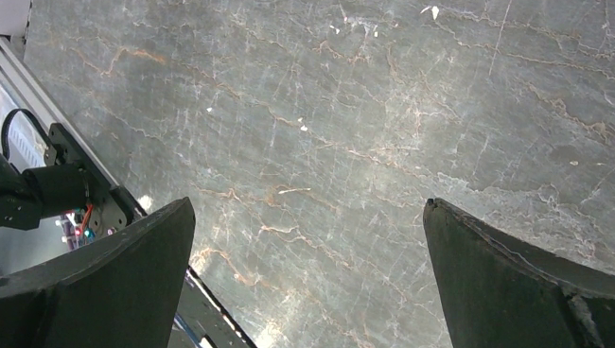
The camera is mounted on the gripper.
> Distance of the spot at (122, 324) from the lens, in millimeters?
Maybe 95 mm.
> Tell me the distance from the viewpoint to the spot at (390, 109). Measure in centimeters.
28.5 cm from the camera.
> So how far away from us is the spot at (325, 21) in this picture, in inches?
Maybe 11.9 in.
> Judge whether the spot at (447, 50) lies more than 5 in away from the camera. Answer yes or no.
Yes.
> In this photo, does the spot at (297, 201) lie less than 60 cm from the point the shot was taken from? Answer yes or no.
Yes.
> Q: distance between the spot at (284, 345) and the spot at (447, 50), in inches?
It comes to 11.3 in.
